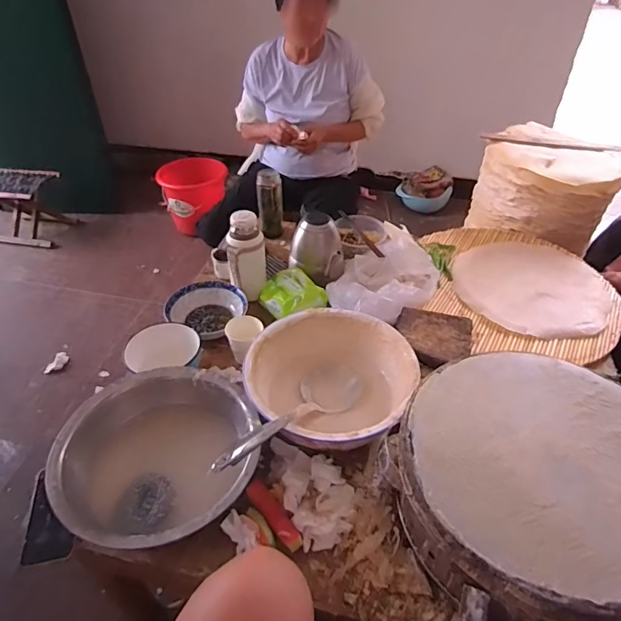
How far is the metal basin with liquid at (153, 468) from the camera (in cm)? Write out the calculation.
Edges: (45, 462), (258, 462)
Actual span ~ 31.2 cm
Span in the image = 258 - 45 = 213 px
Focal length ~ 460 px
Depth = focal length * actual span / span in the image = 460 * 31.2 / 213 = 67.4 cm
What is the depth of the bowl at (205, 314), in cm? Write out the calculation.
Edges: (163, 310), (247, 310)
Actual span ~ 17.4 cm
Span in the image = 247 - 163 = 84 px
Depth = focal length * actual span / span in the image = 460 * 17.4 / 84 = 95.3 cm
